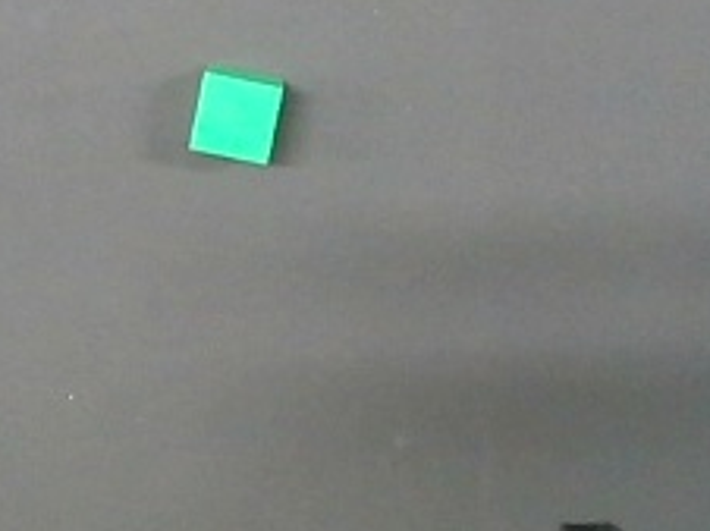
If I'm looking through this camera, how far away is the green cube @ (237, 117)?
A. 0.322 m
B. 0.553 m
B
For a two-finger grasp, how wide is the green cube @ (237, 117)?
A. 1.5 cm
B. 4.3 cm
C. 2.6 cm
B
